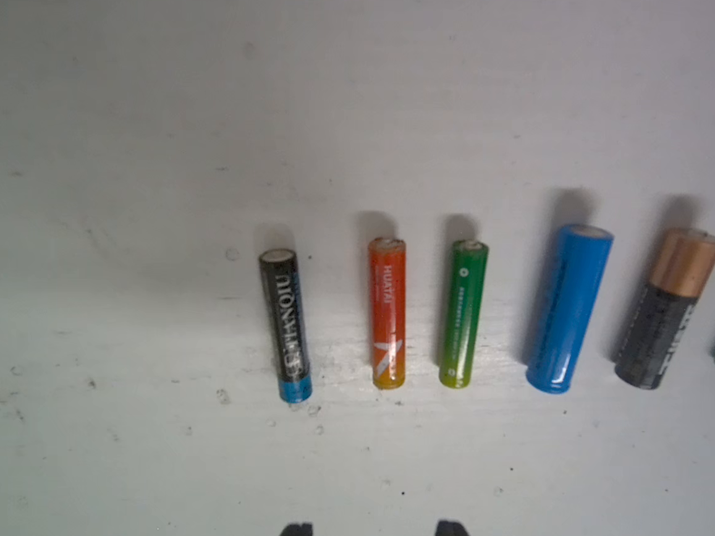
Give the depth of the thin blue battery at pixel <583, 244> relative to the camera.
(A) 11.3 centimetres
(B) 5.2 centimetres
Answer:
(A)
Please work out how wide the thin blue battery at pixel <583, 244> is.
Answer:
1.3 centimetres
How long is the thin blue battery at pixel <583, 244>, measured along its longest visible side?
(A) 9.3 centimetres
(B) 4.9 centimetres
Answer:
(B)
